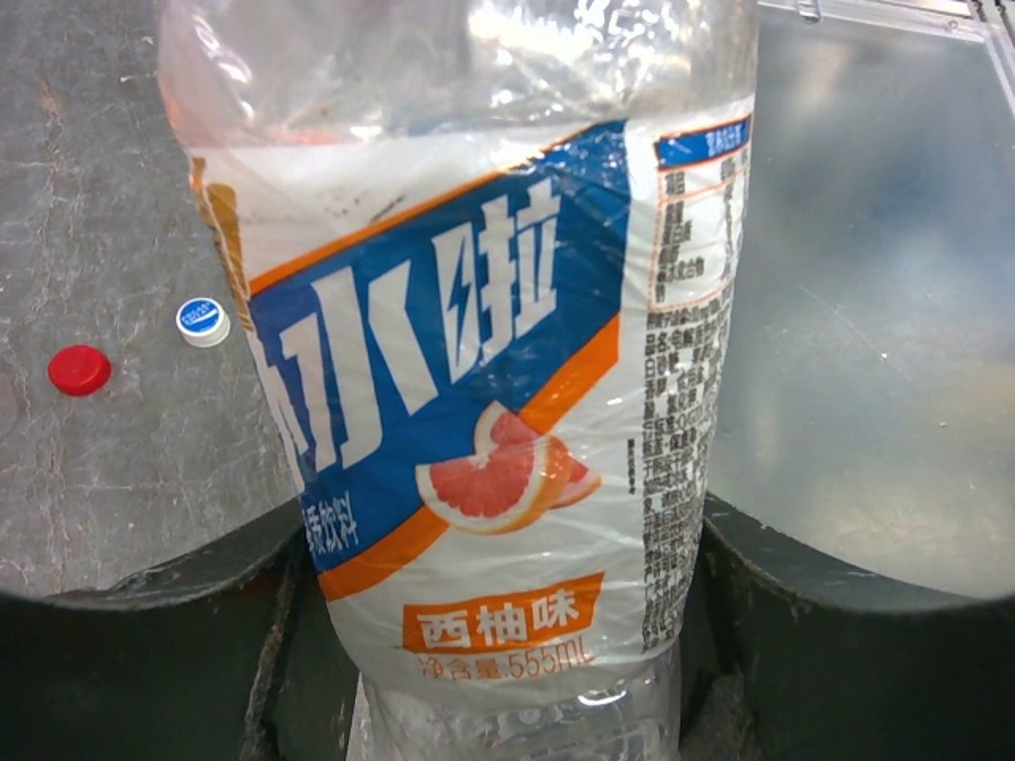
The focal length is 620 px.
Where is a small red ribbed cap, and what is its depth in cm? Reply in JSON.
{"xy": [80, 370], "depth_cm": 38.0}
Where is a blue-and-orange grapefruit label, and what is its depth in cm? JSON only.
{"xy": [492, 397], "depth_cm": 6.5}
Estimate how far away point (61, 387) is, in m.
0.377
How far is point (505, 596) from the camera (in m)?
0.075
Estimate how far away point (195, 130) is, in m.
0.061
